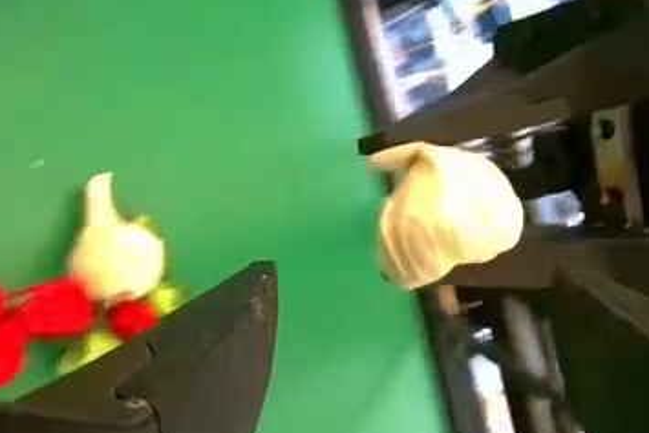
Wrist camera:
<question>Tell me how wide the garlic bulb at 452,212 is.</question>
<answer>About 3.2 centimeters, judging by the image.</answer>
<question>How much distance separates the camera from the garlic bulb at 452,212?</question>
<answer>The garlic bulb at 452,212 sits about 12.7 centimeters away.</answer>
